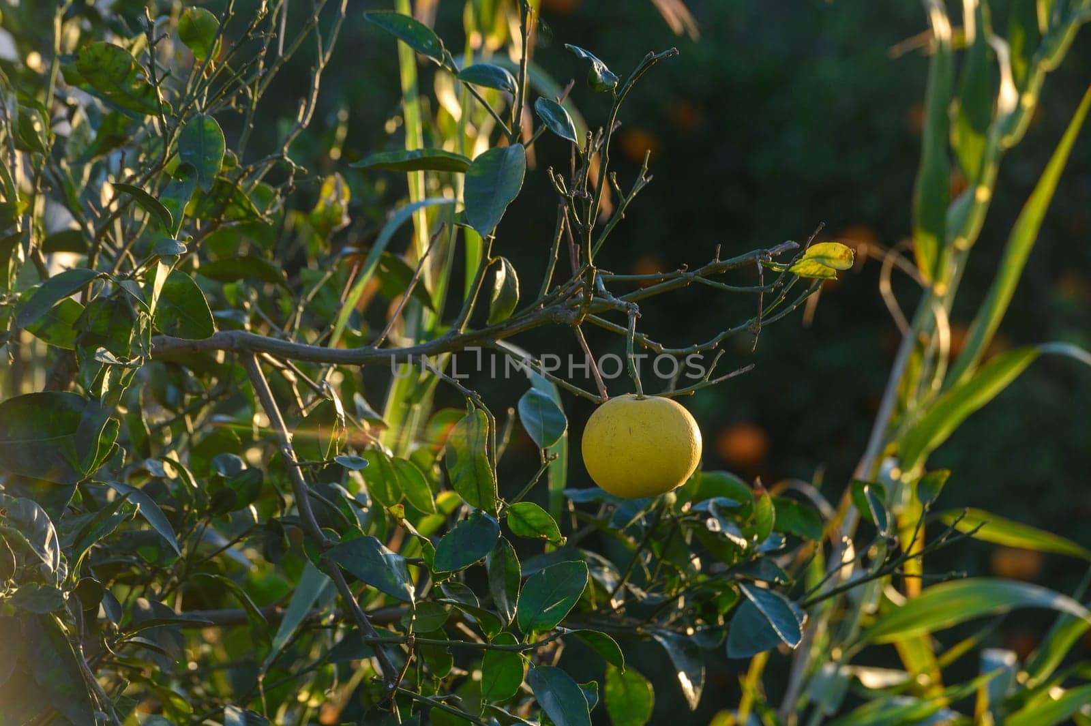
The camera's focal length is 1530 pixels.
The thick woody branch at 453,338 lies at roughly 35 inches from the camera.
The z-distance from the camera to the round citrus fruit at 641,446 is 35 inches.
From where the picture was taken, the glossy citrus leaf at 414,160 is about 38 inches away.
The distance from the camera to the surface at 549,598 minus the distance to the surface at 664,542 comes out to -9 inches.
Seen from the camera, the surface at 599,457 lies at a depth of 35 inches.
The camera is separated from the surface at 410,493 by 40 inches.
